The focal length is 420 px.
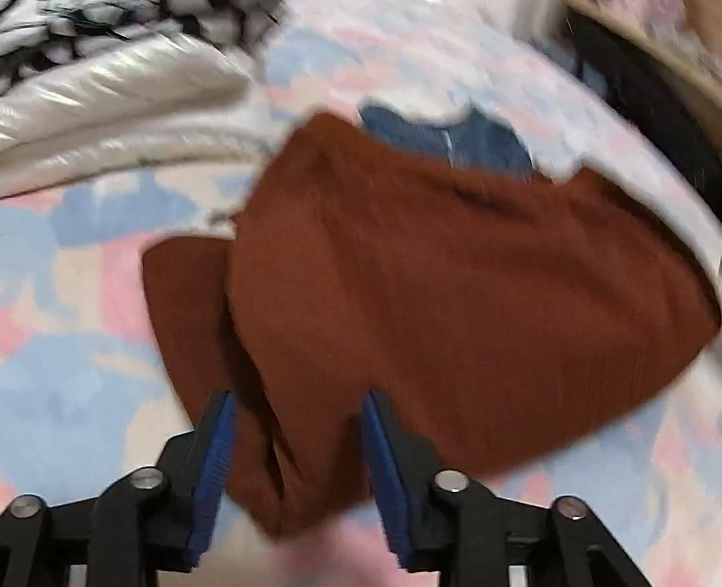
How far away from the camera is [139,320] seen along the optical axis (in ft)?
0.626

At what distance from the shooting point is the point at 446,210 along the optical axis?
25.6 centimetres

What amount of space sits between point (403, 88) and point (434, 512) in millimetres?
488

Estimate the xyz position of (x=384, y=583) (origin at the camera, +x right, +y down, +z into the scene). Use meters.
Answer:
(0.015, 0.121, 0.144)

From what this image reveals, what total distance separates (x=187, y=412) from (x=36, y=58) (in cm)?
25.3

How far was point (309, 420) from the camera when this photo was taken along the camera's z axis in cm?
15.2

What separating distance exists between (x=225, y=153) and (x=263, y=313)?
0.573ft

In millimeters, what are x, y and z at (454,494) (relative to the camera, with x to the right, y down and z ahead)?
(20, 39, 74)

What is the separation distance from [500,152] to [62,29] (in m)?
0.396

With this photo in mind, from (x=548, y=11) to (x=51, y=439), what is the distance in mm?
1668

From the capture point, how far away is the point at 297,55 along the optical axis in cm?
45.4

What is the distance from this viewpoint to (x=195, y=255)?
20.9 centimetres

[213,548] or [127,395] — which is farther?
[127,395]

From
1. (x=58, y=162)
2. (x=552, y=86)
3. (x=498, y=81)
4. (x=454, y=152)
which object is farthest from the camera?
(x=552, y=86)

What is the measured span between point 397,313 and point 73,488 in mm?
168

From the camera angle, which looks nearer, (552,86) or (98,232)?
(98,232)

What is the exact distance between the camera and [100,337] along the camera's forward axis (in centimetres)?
17.7

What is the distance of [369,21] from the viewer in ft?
2.067

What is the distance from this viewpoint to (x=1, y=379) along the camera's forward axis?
0.466ft

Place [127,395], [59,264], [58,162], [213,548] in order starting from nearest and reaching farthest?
[213,548] → [127,395] → [59,264] → [58,162]

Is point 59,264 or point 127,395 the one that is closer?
point 127,395

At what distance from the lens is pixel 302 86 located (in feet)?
1.313

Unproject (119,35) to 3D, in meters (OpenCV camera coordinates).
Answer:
(-0.152, -0.175, 0.203)
